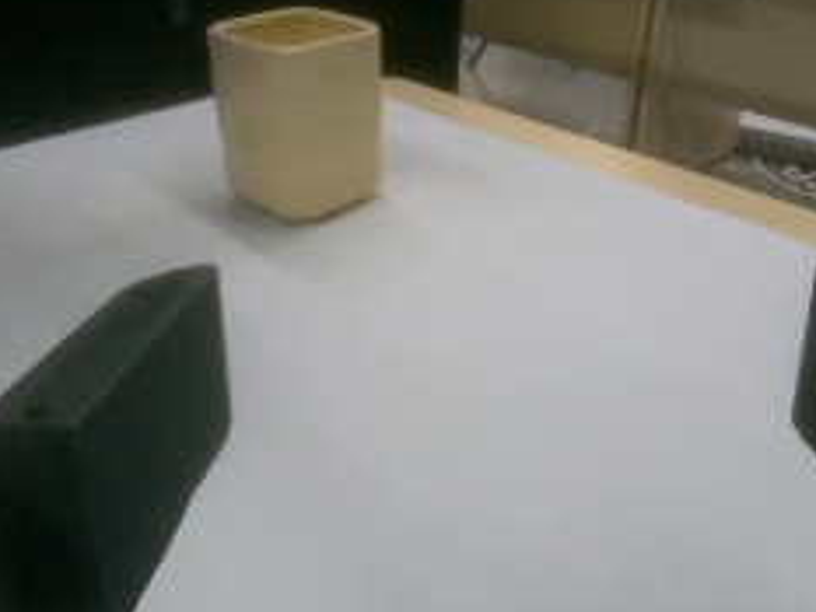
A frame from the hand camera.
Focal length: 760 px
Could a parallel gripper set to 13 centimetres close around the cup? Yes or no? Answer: Yes
